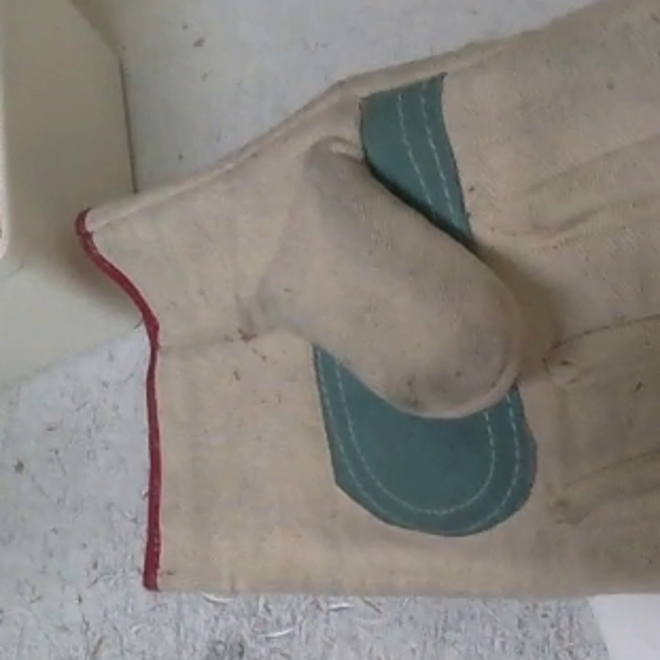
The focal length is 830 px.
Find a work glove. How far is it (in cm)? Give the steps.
Location: (531, 321)
Edges: (519, 37), (548, 595)
Size in pixels = sqrt((548 - 519)^2 + (595 - 37)^2) = 559 px
Actual size: about 13.0 cm
Distance from the camera = focal length * actual size / size in pixels = 830 * 13.0 / 559 = 19.3 cm
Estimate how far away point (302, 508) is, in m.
0.254
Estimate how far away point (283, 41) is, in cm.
31.3
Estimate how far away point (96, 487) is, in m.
0.299
